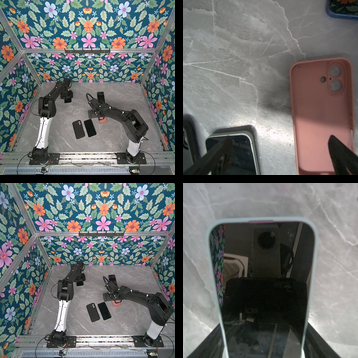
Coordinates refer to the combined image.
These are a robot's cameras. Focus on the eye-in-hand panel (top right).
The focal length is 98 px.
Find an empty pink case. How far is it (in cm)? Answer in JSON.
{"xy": [322, 106], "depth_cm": 13.0}
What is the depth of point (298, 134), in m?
0.14
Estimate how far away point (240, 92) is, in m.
0.14
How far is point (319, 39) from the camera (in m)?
0.13
